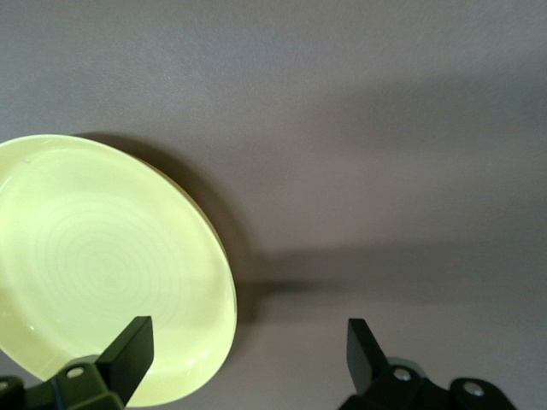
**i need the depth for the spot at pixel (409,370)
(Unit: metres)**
0.104 metres.

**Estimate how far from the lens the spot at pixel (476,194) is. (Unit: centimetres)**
16.3 centimetres.

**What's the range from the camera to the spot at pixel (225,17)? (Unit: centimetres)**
15.3 centimetres.

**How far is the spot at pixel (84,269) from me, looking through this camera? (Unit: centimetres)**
21.0 centimetres.

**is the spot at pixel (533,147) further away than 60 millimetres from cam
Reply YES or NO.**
YES.

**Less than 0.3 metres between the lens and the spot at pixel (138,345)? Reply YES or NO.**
YES.

